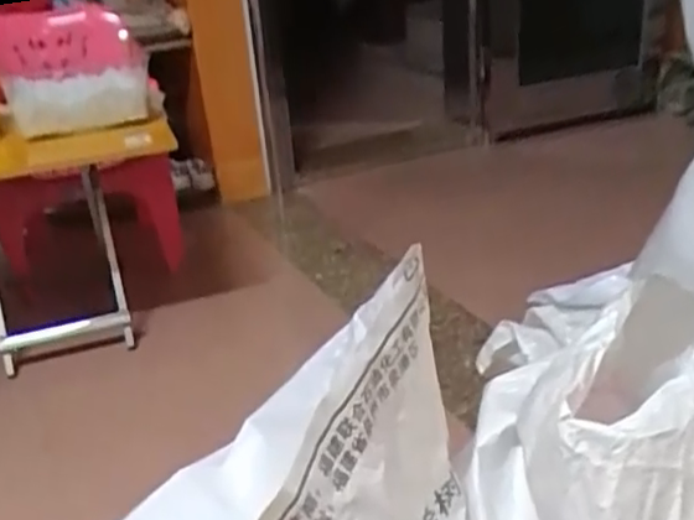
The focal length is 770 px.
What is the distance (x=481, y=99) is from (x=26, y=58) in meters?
1.429

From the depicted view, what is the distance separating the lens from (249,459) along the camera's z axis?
2.451ft

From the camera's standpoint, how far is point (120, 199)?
1944 millimetres

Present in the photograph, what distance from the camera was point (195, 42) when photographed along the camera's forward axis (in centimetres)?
219.9

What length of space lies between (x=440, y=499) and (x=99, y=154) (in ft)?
3.448

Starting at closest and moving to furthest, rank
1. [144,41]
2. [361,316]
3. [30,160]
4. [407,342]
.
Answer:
[407,342] → [361,316] → [30,160] → [144,41]

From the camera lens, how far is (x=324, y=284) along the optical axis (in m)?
2.134

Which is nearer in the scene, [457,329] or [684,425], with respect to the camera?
[684,425]

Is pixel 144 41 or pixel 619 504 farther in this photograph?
pixel 144 41

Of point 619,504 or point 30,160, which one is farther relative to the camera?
point 30,160

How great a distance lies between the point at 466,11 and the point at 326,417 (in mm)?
1522

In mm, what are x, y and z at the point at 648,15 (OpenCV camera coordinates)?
(976, -792, 2505)

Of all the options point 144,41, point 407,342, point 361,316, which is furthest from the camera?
point 144,41

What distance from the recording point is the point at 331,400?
0.566m

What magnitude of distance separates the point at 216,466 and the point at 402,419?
23.8cm

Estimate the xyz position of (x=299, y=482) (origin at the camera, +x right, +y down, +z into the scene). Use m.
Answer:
(-0.033, 0.154, 0.531)

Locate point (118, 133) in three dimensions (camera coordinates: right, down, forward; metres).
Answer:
(-0.428, -0.238, 1.428)

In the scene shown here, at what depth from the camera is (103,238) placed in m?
1.782

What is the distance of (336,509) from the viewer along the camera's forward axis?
1.810ft

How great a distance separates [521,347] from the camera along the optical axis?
1019 mm

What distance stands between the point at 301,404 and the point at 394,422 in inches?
5.00

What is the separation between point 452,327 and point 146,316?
0.867m

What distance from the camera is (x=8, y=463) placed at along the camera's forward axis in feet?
4.959
